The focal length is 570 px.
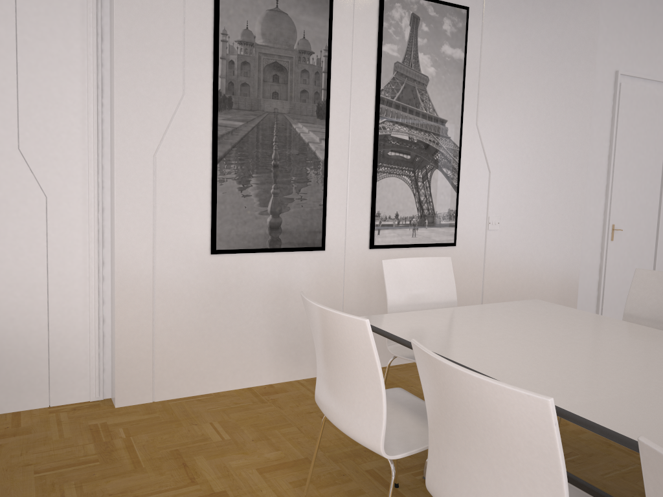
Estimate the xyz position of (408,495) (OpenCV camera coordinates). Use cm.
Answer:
(34, 113, 250)

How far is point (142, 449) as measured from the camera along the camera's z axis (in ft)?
9.28

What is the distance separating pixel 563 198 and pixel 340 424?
12.0 feet

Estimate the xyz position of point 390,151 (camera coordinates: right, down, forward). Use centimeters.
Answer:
(42, -60, 402)

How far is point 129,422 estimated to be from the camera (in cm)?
313

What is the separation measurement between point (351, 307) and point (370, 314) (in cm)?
17

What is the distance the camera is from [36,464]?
2644 mm

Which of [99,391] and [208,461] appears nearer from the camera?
[208,461]

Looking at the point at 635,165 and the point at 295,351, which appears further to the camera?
the point at 635,165

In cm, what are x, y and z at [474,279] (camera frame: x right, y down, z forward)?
(114, 34, 455)

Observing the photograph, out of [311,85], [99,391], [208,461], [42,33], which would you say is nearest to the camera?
[208,461]

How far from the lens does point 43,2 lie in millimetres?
3076

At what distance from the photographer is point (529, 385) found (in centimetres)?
183

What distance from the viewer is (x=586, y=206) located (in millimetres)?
5354

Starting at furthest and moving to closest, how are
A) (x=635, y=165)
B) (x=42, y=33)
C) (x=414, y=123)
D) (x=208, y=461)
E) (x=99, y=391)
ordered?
(x=635, y=165) → (x=414, y=123) → (x=99, y=391) → (x=42, y=33) → (x=208, y=461)

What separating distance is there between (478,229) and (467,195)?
11.6 inches

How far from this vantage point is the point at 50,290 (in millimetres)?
3238

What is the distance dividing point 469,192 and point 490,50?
1.09 m

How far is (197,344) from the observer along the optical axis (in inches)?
138

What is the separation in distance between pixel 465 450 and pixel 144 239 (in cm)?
238

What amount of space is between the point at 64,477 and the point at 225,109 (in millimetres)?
2104

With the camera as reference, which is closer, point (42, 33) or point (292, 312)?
point (42, 33)

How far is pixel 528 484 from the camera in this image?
129 centimetres
